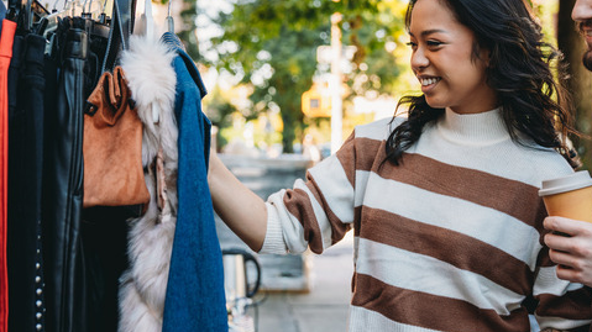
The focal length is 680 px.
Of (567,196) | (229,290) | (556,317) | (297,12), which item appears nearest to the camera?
(567,196)

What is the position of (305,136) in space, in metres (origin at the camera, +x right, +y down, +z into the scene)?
(0.38, -1.08, 24.56)

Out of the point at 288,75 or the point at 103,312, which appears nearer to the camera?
the point at 103,312

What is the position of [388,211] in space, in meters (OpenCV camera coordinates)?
(0.25, 0.12, 1.80)

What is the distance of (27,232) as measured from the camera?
133 centimetres

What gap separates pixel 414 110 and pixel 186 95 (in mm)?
806

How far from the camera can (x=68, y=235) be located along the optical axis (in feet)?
4.43

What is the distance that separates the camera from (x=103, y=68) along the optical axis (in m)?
1.53

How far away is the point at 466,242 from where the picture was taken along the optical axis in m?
1.69

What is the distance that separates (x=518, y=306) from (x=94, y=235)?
106 cm

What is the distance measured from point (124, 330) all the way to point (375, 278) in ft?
2.21

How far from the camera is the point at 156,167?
56.7 inches

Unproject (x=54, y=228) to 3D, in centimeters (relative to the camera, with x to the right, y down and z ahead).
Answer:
(-46, 12, 135)

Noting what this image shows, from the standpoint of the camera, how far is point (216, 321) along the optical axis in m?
1.37

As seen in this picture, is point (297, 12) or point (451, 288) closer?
point (451, 288)

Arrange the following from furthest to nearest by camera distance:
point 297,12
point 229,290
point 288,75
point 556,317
point 288,75 > point 297,12 > point 229,290 > point 556,317

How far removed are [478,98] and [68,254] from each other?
3.63 ft

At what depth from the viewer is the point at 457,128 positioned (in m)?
1.86

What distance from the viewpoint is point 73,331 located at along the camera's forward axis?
55.0 inches

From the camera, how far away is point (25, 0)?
4.91 feet

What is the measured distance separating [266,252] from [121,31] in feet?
2.45

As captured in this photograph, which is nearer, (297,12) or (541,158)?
(541,158)

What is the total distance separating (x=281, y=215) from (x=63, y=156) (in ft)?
2.20
